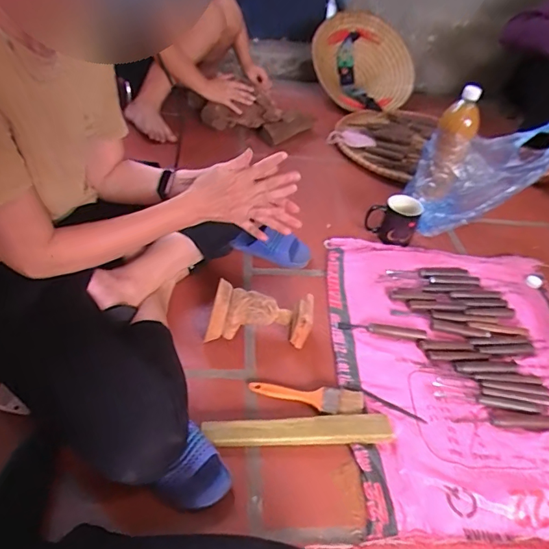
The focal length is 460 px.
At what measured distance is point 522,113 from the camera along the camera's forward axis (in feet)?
5.031

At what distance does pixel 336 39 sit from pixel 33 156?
1197 millimetres

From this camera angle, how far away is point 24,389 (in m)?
0.673

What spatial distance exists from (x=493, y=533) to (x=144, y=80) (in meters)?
1.233

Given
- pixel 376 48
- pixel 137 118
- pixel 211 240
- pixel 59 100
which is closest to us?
pixel 59 100

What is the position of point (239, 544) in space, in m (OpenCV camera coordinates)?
(-0.037, 0.285, 0.485)

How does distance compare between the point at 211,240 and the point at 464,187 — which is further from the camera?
the point at 464,187

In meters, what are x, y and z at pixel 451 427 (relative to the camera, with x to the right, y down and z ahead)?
(0.278, 0.240, 0.723)

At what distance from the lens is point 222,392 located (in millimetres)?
725

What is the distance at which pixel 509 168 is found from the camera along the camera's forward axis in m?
0.996

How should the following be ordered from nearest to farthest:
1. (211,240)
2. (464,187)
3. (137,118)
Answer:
(211,240), (464,187), (137,118)

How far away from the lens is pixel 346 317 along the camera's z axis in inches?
34.42

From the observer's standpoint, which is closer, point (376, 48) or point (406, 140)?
point (406, 140)

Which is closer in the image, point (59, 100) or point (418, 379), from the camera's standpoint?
point (59, 100)

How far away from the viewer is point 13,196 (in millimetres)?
539

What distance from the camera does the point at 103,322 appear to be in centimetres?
70.7

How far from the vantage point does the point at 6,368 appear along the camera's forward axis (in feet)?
2.270

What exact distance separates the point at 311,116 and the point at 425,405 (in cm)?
87.5

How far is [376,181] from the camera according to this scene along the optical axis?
1.317 metres

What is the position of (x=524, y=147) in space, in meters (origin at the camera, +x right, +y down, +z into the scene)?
(0.540, -0.274, 0.994)

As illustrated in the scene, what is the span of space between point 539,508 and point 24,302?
2.565ft

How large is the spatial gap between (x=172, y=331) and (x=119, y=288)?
0.372ft

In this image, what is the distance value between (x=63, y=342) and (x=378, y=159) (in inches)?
38.52
